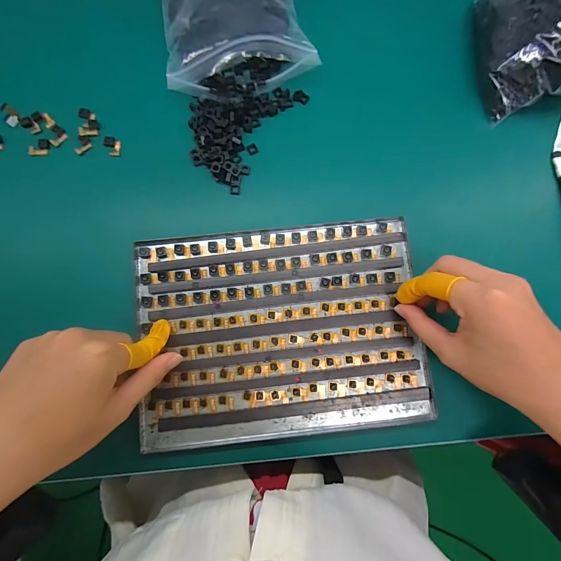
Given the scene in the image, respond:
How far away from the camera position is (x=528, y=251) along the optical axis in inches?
12.54

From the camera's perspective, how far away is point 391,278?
27.8 cm

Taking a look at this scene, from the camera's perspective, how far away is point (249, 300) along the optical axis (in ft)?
0.91

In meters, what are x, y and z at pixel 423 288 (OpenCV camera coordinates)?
(0.108, 0.006, 0.232)

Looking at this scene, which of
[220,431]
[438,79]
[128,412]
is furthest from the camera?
[438,79]

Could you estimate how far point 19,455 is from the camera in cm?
16.6

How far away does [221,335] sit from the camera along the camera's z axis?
27.2 cm

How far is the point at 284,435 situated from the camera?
0.26 m

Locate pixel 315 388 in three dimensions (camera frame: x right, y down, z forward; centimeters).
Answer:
(3.1, 9.4, 26.6)

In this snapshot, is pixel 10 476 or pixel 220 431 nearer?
pixel 10 476

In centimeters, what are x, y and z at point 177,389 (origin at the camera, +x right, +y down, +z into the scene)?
(-8.9, 9.4, 26.5)

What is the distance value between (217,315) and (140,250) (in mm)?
92

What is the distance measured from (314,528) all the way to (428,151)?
391 millimetres

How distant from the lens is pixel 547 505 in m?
0.22

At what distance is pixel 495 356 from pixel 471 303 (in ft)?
0.12

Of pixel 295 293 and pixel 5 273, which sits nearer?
pixel 295 293

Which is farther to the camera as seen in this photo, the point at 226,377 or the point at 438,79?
the point at 438,79

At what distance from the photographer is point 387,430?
0.874 feet

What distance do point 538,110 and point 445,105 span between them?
9.0 cm

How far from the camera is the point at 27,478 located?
174 millimetres

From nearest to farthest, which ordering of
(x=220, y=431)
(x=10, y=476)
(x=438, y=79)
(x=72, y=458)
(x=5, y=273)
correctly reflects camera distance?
(x=10, y=476)
(x=72, y=458)
(x=220, y=431)
(x=438, y=79)
(x=5, y=273)

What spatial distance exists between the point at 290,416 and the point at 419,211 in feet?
0.95

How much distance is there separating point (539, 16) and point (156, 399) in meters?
0.47
